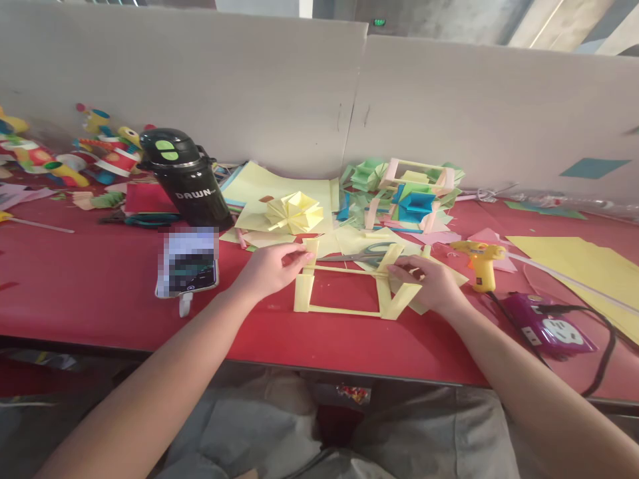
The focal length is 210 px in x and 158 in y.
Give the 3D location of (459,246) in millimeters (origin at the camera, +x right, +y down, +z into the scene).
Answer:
(269, 18, 396)

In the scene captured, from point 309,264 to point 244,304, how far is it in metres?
0.14

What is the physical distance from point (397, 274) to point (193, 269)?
1.031 ft

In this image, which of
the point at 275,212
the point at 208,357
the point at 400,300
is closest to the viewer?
the point at 208,357

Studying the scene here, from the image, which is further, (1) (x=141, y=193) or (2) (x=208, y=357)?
(1) (x=141, y=193)

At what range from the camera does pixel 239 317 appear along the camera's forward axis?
0.846 feet

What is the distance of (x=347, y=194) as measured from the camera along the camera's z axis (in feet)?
1.91

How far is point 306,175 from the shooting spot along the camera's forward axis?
0.63 meters

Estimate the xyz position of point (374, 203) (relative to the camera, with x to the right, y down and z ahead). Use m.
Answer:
(0.121, -0.105, 0.459)

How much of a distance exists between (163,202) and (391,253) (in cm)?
48.7

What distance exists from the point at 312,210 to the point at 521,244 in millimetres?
493

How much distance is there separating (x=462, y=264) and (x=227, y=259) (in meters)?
0.44

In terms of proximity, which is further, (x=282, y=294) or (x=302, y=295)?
(x=282, y=294)

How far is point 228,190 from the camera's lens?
1.758 feet

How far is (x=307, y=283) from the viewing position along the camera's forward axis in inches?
10.20

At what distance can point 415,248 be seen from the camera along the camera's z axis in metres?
0.43

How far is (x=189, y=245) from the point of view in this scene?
362 mm

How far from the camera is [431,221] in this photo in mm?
465

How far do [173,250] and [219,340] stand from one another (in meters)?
0.22

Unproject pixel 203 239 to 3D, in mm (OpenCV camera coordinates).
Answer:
(-195, 0, 358)

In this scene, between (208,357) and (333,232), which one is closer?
(208,357)

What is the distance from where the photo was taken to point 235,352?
0.845 ft

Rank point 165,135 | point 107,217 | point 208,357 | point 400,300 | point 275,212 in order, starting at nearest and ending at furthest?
1. point 208,357
2. point 400,300
3. point 165,135
4. point 275,212
5. point 107,217
